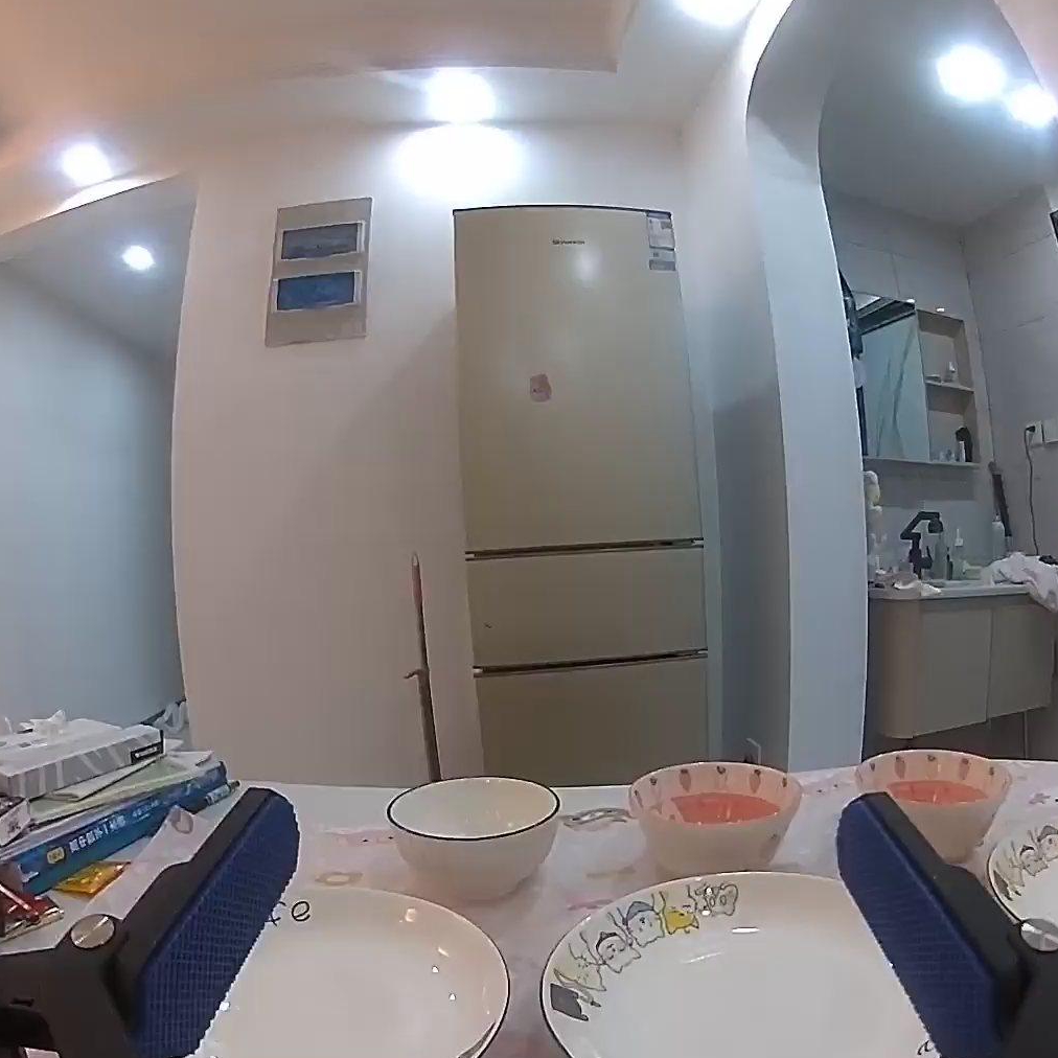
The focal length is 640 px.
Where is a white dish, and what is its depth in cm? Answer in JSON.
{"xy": [742, 997], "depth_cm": 26.6}
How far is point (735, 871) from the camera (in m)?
0.374
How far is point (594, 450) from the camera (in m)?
1.339
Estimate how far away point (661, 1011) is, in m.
0.263
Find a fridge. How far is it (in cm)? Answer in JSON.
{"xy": [579, 468], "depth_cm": 133.9}
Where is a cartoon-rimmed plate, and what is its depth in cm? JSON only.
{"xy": [1038, 860], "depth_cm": 32.1}
